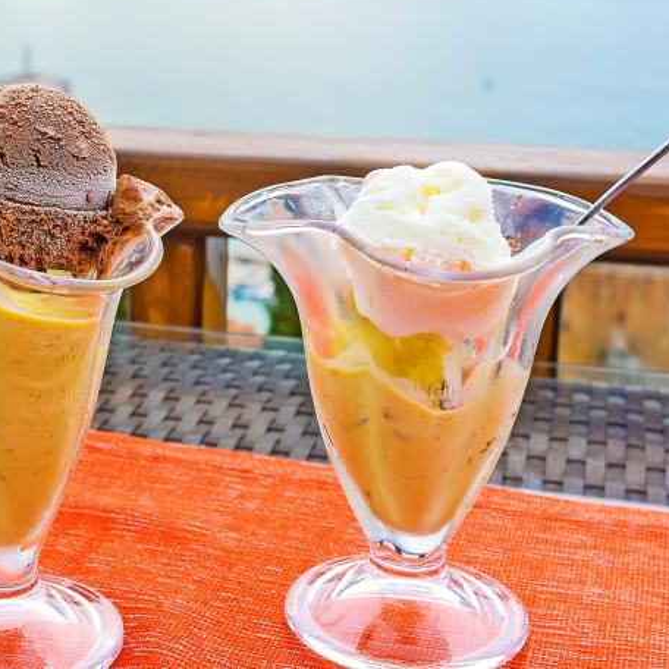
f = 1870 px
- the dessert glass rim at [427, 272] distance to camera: 49.1 cm
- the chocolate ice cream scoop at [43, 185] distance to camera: 51.6 cm
